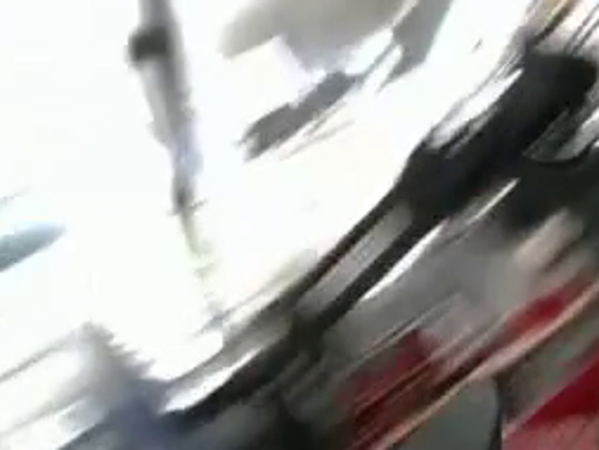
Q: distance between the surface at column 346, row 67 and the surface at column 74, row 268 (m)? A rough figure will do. 1.5 meters
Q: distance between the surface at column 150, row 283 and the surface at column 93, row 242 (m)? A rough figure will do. 0.3 meters
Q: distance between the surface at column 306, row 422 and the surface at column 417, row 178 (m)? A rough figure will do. 0.3 meters
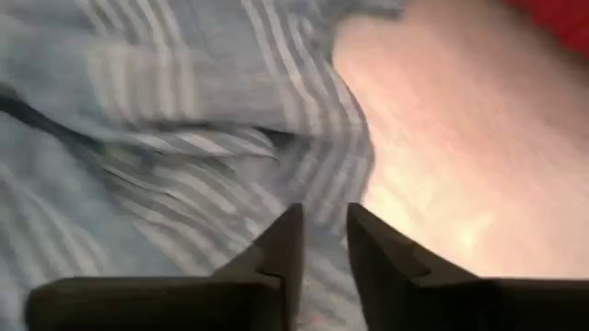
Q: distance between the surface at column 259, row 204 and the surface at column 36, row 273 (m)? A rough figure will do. 0.2 meters
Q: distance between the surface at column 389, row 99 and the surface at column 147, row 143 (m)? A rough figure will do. 0.2 meters
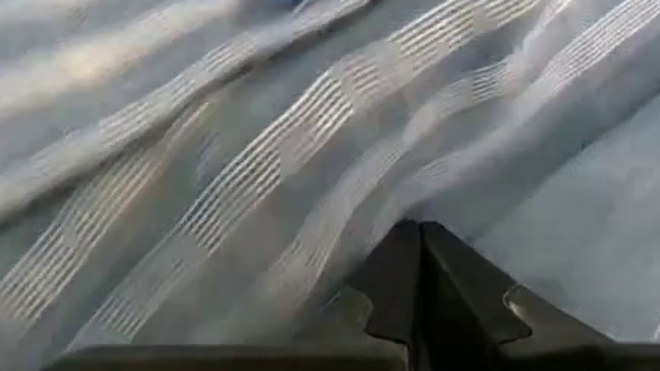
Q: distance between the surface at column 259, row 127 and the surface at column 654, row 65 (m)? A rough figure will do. 0.1 meters
